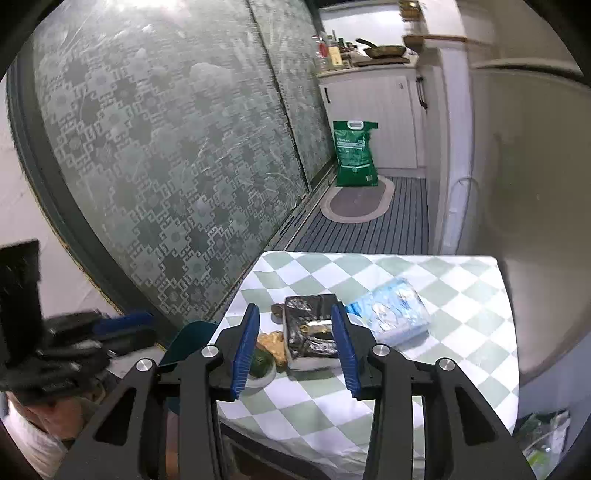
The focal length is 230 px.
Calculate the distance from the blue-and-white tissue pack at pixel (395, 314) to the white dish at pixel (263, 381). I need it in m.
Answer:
0.131 m
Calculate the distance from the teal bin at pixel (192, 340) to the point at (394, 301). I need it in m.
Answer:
0.494 m
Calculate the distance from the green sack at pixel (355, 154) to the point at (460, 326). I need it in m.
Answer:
1.272 m
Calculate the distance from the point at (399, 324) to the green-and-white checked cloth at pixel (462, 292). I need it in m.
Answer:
0.086 m
